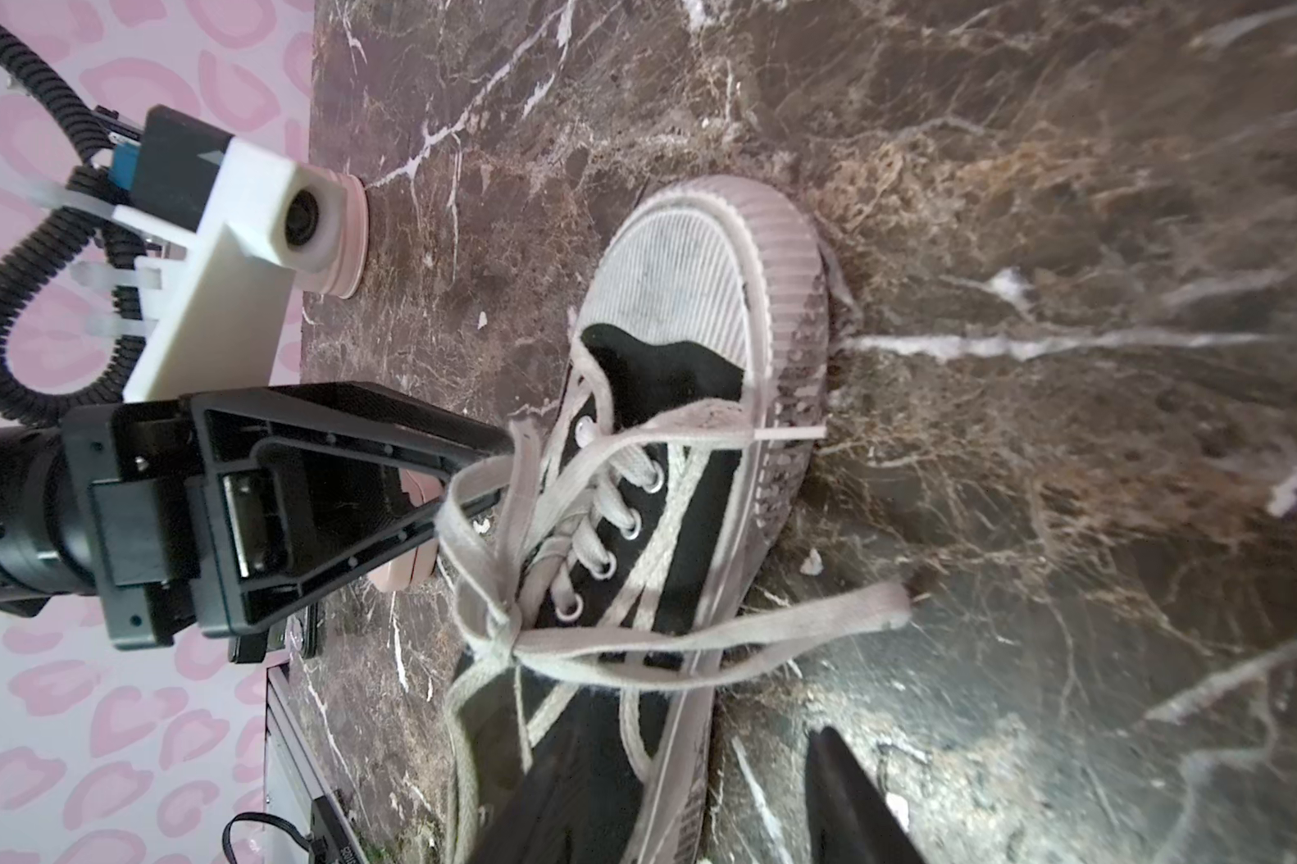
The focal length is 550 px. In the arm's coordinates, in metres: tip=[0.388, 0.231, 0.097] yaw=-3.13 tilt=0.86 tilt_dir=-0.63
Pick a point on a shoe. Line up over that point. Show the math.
Shoe: at (604, 580)
Where the gripper would land: (890, 635)
Gap right in the picture: about -0.066 m
Gap up in the picture: about 0.013 m
Picture right, in the arm's axes = (cos(yaw), sin(yaw)) = (cos(-3.13), sin(-3.13)) = (-1.000, -0.012)
Picture up, in the arm's axes = (-sin(yaw), cos(yaw)) = (0.012, -1.000)
Move = gap right * picture right + gap up * picture up = -0.066 * (-1.000, -0.012) + 0.013 * (0.012, -1.000) = (0.066, -0.012) m
Goal = tip + move = (0.388, 0.231) + (0.066, -0.012) = (0.454, 0.219) m
Distance to move = sqrt(0.066^2 + (-0.012)^2) = 0.067 m
Lined up before moving (within 0.02 m)? 0.067 >= 0.02, so no
